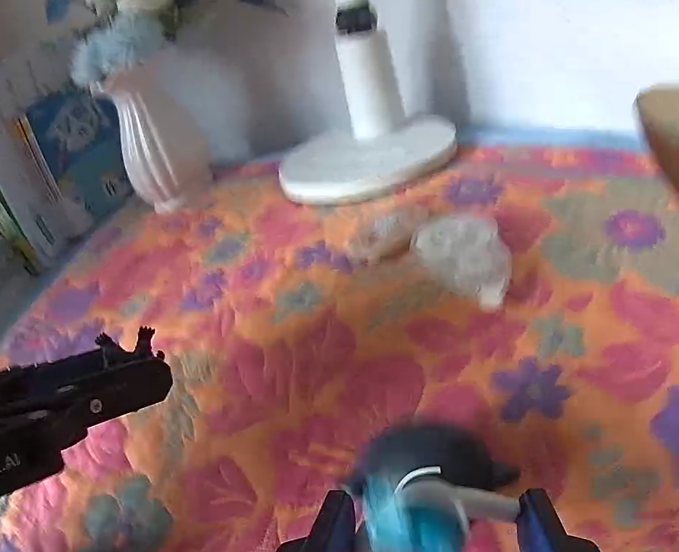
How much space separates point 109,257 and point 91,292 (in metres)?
0.062

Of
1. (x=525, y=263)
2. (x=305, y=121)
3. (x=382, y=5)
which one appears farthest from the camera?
(x=305, y=121)

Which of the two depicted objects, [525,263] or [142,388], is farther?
[525,263]

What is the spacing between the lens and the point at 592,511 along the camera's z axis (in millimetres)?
113

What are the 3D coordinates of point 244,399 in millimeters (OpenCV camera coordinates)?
(-46, 55, 202)

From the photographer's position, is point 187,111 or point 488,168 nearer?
point 488,168

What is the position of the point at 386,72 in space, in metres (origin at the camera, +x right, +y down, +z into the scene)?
(0.033, -0.186, 0.375)

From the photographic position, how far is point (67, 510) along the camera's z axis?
0.179 m

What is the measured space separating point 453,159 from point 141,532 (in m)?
0.336

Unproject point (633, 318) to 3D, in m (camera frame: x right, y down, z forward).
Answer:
(0.134, 0.014, 0.175)

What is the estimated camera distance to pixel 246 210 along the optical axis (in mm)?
383

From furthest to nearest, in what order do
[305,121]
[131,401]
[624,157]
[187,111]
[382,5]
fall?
[305,121] > [187,111] > [382,5] > [624,157] > [131,401]

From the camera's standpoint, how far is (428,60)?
1.402 ft

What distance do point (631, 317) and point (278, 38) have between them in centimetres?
46.2

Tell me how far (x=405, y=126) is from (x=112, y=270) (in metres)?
0.297

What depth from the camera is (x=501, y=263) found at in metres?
0.214

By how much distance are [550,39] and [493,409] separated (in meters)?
0.382

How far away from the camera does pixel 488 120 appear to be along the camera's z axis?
44.3 cm

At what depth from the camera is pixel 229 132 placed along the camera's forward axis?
22.34 inches

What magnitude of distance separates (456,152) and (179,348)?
26.7 cm

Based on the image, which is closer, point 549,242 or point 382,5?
point 549,242

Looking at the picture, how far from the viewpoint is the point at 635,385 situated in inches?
5.74

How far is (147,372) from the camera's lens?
0.560 feet
